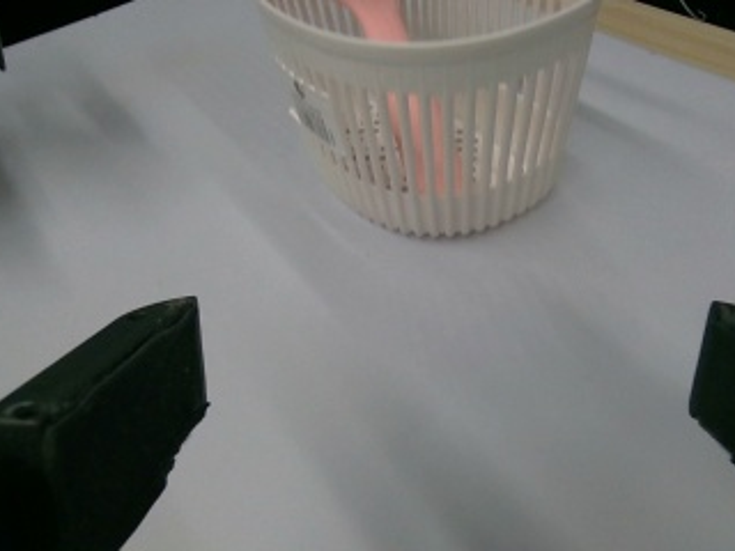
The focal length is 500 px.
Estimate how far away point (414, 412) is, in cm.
19.2
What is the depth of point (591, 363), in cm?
19.7
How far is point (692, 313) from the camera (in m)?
0.20
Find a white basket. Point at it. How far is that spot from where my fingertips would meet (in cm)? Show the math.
Where the fingertips would meet: at (436, 304), depth ≈ 11.2 cm
White basket: at (490, 63), depth ≈ 17.1 cm
Forward = object depth − fingertip depth = 17.1 − 11.2 = 5.9 cm
Right of the fingertips ≈ 2.3 cm
Down from the fingertips ≈ -7.9 cm
Distance = √(forward² + right² + down²) = √(5.9² + 2.3² + (-7.9)²) = 10.1 cm
